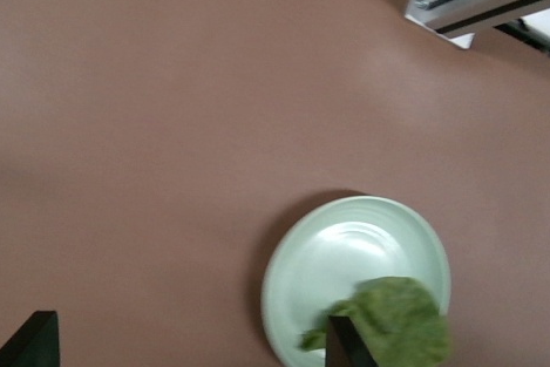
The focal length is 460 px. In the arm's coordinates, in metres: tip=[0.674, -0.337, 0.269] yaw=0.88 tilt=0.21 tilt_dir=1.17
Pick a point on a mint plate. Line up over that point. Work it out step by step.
Mint plate: at (341, 252)
Where the gripper would land: (152, 224)
Offset right in the picture ~ 0.190 m
Offset up in the picture ~ -0.036 m
Picture right, in the arm's axes = (cos(yaw), sin(yaw)) = (cos(0.88), sin(0.88)) = (0.637, 0.771)
Picture up, in the arm's axes = (-sin(yaw), cos(yaw)) = (-0.771, 0.637)
Move = offset right * picture right + offset up * picture up = 0.190 * (0.637, 0.771) + (-0.036) * (-0.771, 0.637) = (0.149, 0.124) m
Goal = tip + move = (0.674, -0.337) + (0.149, 0.124) = (0.823, -0.213) m
Distance to move = sqrt(0.149**2 + 0.124**2) = 0.194 m
Lined up to begin with (within 0.02 m)? 0.194 >= 0.02, so no
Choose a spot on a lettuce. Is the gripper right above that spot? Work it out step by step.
Lettuce: at (396, 317)
Where the gripper would land: (152, 224)
Offset right in the picture ~ 0.244 m
Offset up in the picture ~ -0.104 m
Picture right, in the arm's axes = (cos(yaw), sin(yaw)) = (cos(0.88), sin(0.88)) = (0.637, 0.771)
Picture up, in the arm's axes = (-sin(yaw), cos(yaw)) = (-0.771, 0.637)
Move = offset right * picture right + offset up * picture up = 0.244 * (0.637, 0.771) + (-0.104) * (-0.771, 0.637) = (0.236, 0.122) m
Goal = tip + move = (0.674, -0.337) + (0.236, 0.122) = (0.910, -0.215) m
Distance to move = sqrt(0.236**2 + 0.122**2) = 0.266 m
Lined up (within 0.02 m)? 0.266 >= 0.02, so no
